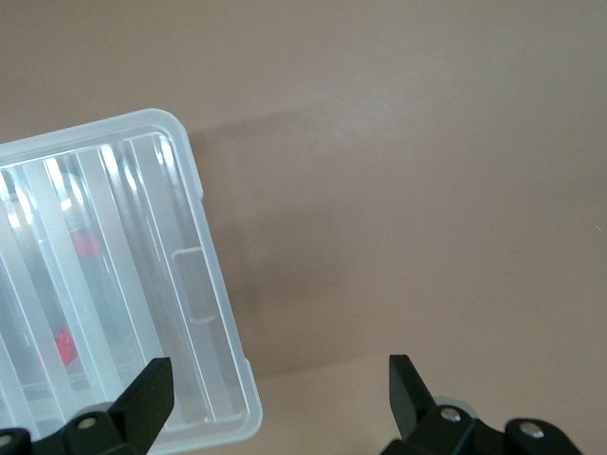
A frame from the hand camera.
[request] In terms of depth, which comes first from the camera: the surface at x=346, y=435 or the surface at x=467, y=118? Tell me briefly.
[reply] the surface at x=467, y=118
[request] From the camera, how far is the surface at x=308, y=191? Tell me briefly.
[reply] It's 0.563 meters away.
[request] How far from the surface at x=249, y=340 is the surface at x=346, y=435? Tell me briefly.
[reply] The distance is about 0.243 meters.
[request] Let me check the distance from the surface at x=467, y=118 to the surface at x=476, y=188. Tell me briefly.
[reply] Just about 0.105 meters.
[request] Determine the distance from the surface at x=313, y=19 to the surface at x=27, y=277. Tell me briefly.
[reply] Somewhere around 0.524 meters.
